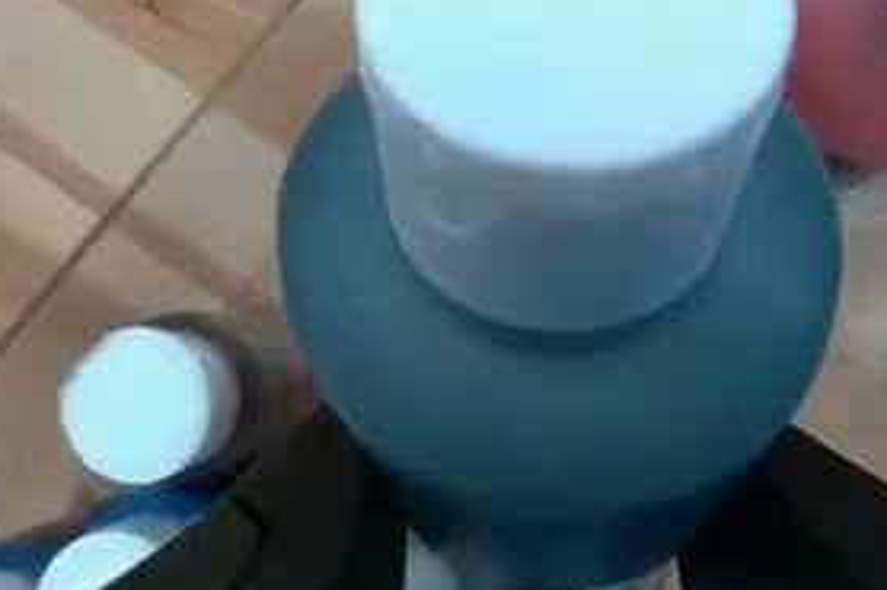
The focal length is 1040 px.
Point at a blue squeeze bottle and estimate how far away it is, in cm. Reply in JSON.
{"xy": [572, 298], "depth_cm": 6.9}
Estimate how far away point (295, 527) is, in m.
0.070
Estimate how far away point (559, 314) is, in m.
0.071
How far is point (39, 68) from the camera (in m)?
0.295
